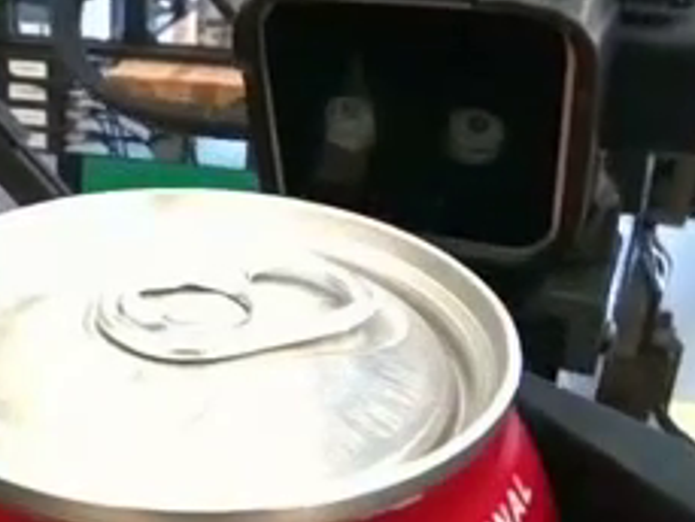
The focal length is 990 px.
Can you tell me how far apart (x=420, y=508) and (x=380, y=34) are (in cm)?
8.4

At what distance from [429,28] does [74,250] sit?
67mm

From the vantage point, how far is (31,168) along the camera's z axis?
504 millimetres

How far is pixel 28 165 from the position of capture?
50.3 centimetres

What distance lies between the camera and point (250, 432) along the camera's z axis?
8.1cm

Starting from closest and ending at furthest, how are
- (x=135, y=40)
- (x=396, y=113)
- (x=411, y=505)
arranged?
(x=411, y=505), (x=396, y=113), (x=135, y=40)

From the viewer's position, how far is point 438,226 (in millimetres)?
162

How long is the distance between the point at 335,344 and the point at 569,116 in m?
0.066

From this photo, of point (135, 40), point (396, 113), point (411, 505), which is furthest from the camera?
point (135, 40)

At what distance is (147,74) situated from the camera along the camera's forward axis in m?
1.560

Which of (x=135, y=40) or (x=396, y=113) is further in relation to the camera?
(x=135, y=40)

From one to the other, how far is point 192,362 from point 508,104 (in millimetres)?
76

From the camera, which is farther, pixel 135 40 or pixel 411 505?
pixel 135 40

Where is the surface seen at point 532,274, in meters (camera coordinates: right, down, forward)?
(0.027, 0.002, 0.159)

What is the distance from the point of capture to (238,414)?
3.26 inches

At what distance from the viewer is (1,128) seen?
0.496 metres

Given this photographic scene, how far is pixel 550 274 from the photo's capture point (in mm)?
160

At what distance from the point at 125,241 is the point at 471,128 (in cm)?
6.7

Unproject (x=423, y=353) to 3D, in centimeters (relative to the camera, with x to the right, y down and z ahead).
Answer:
(0.6, 0.8, 9.3)

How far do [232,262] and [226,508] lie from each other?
34mm

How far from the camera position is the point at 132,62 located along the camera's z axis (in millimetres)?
1595

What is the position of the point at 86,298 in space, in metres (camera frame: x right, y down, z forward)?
(-0.025, 0.004, 0.092)

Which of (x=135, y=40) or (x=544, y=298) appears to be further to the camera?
(x=135, y=40)
